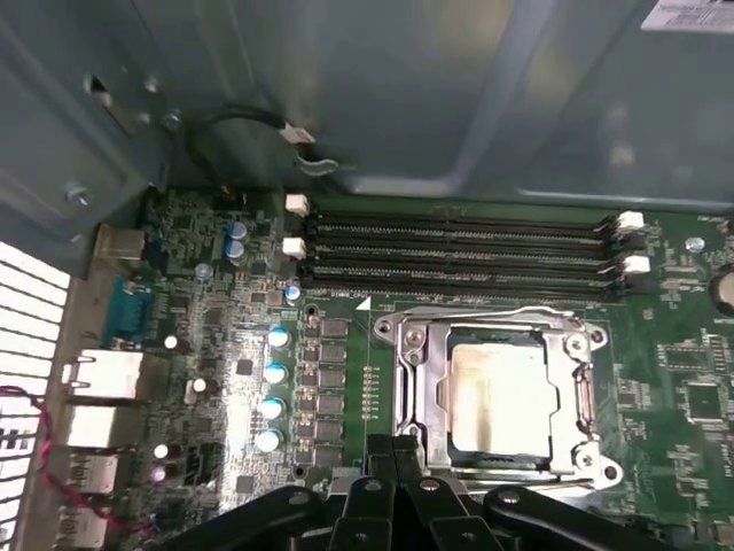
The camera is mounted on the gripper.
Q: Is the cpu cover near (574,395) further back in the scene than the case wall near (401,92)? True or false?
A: True.
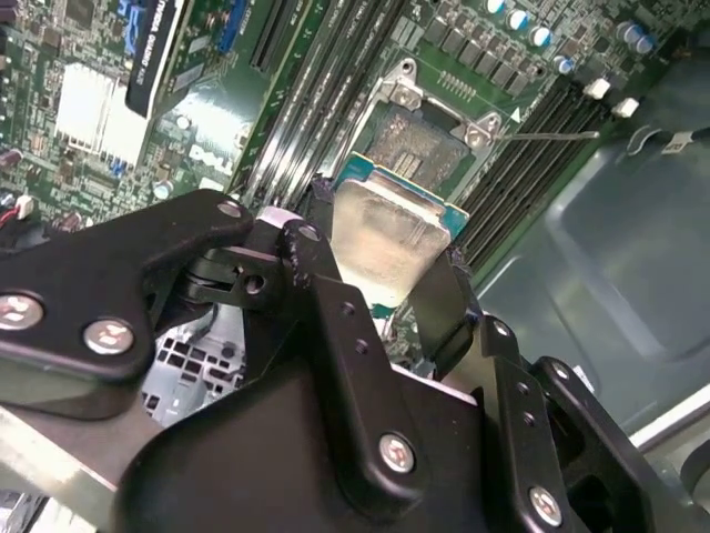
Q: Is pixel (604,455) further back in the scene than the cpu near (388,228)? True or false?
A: False.
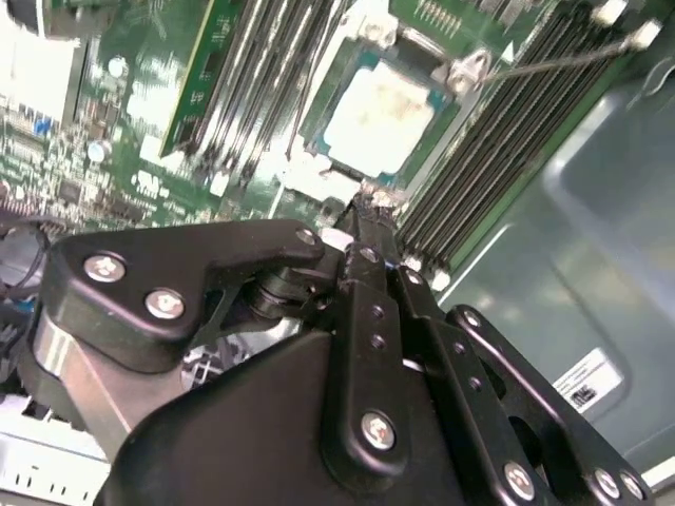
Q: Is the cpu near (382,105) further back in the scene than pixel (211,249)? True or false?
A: True.
